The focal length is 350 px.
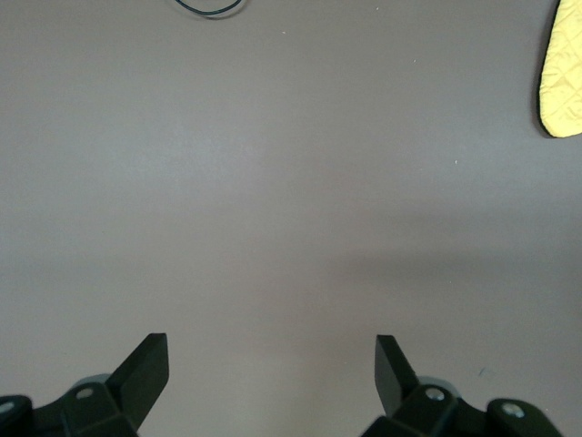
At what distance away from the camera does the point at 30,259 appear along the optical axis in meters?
0.629

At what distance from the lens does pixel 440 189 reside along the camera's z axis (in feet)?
1.952

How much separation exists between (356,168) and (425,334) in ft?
1.047

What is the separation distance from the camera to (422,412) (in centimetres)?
9.7

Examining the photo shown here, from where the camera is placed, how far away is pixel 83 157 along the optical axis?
23.84 inches

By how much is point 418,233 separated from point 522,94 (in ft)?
0.923

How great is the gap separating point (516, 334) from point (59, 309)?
2.711 feet

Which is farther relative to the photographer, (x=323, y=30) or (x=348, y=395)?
(x=348, y=395)

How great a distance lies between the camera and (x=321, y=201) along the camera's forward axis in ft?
1.977

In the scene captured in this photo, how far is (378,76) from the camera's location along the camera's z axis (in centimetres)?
57.7

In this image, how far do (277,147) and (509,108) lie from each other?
0.388 meters

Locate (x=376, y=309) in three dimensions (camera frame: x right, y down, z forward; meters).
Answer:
(0.147, 0.155, 0.622)

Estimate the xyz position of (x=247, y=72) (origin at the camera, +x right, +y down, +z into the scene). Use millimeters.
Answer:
(-76, -248, 582)

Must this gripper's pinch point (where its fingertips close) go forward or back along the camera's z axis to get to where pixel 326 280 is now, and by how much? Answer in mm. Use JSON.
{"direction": "forward", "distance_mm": 454}

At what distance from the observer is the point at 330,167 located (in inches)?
23.44

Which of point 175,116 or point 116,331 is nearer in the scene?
point 175,116

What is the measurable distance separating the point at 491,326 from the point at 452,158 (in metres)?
0.305

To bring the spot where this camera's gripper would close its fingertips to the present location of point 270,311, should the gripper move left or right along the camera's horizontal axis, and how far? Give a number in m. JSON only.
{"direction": "left", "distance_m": 0.031}

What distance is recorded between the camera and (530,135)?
58.0 cm

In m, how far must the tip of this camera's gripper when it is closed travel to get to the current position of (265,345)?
0.499

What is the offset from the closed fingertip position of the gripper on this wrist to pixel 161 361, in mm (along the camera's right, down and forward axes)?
(-45, -4, -19)

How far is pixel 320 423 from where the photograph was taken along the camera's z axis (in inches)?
25.64

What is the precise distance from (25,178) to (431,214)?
709mm

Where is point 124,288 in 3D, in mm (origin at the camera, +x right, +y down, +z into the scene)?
(-305, 118, 631)
